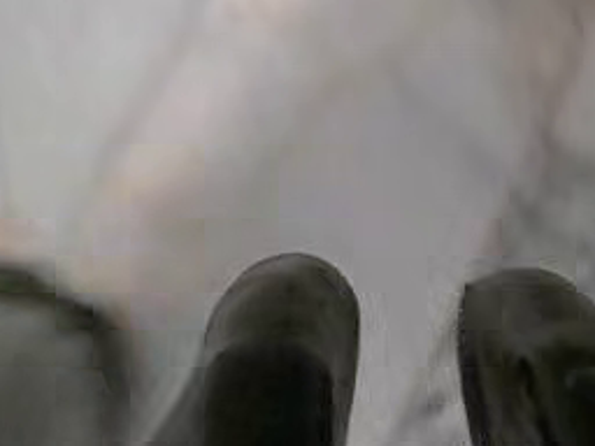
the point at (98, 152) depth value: 24.3 inches
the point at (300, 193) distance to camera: 25.4 inches
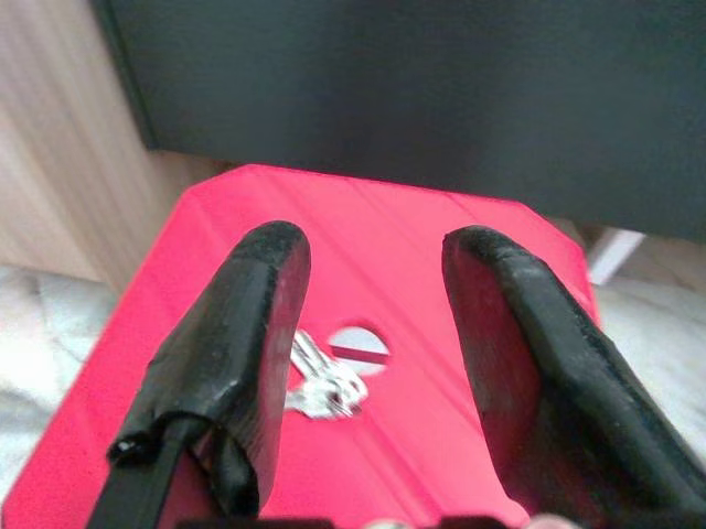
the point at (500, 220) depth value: 10.5 inches
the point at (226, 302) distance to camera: 2.5 inches
